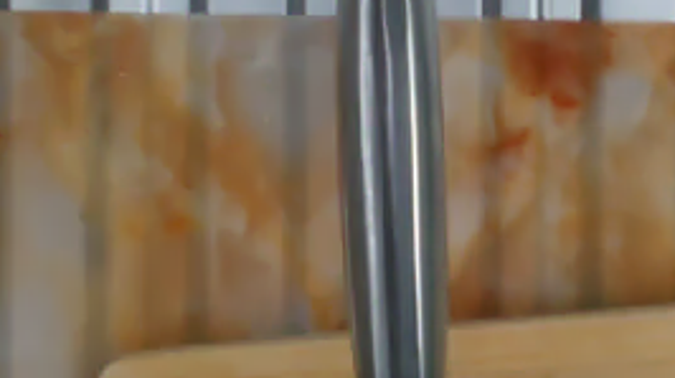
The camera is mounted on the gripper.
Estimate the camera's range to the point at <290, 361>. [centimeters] I'd estimate 46.1 cm.
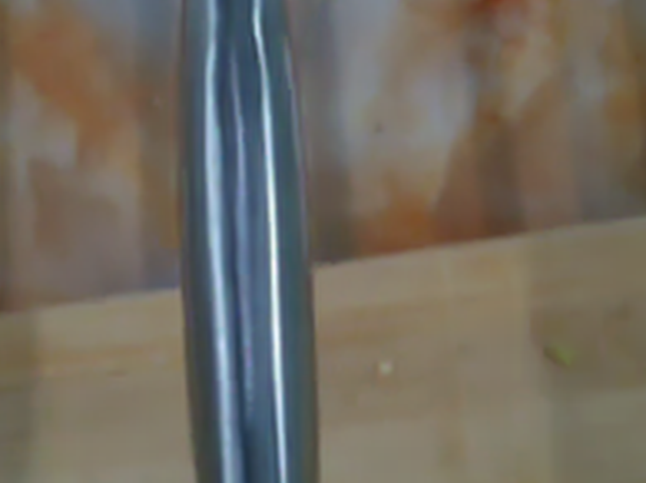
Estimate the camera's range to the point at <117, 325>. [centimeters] I'd estimate 32.8 cm.
